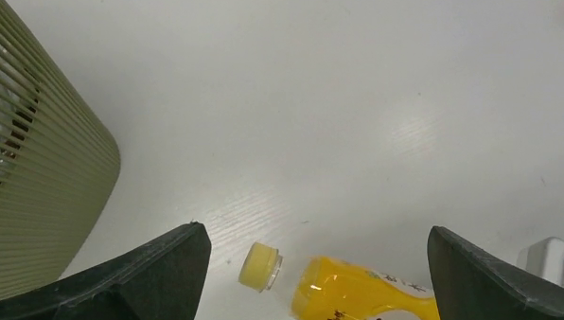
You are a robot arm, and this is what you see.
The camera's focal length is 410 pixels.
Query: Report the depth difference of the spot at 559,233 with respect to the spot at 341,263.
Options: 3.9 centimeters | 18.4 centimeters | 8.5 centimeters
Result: 18.4 centimeters
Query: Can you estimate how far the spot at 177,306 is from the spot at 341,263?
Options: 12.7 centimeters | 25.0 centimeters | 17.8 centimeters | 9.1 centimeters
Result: 17.8 centimeters
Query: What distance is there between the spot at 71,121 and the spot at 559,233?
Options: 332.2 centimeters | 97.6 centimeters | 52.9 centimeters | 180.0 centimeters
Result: 52.9 centimeters
